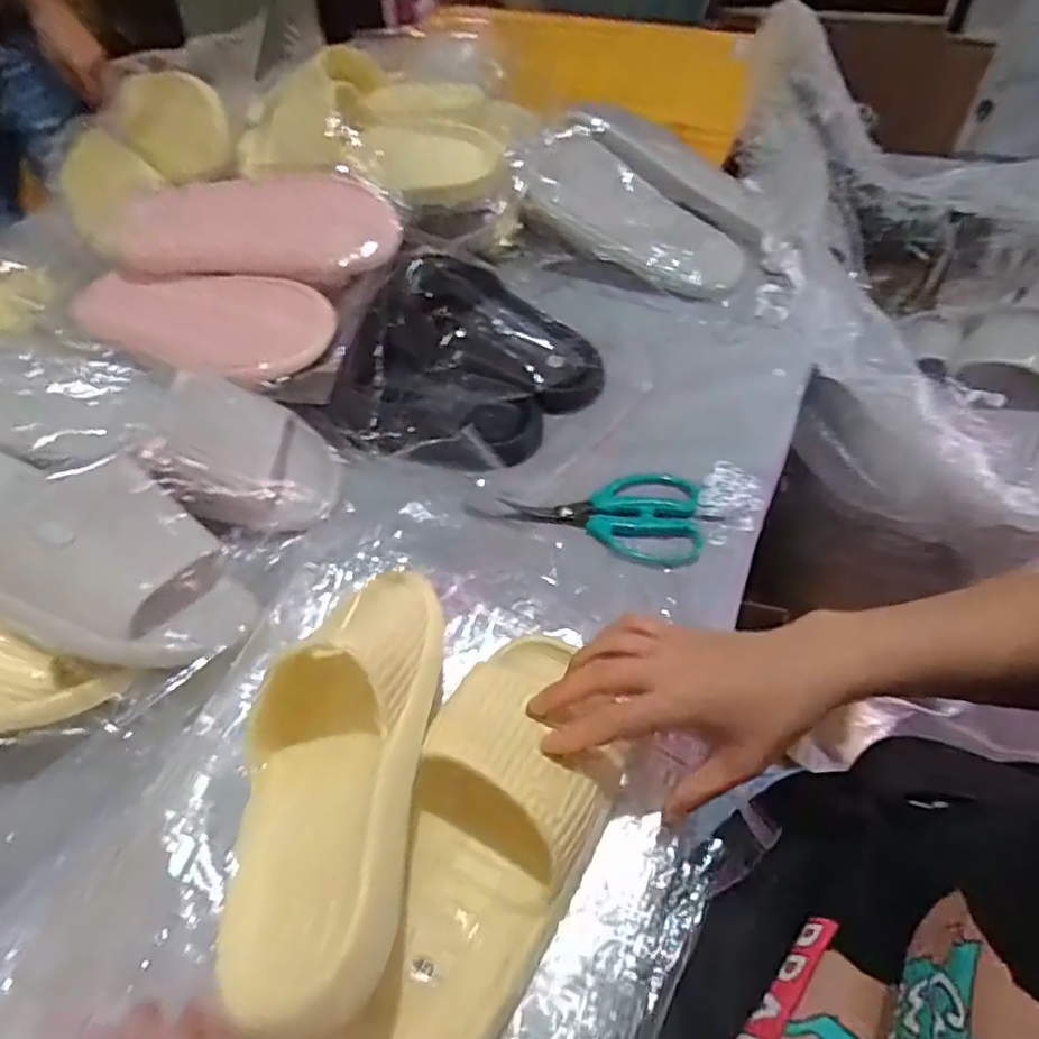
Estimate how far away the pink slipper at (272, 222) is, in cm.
61.3
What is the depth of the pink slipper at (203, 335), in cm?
58.5
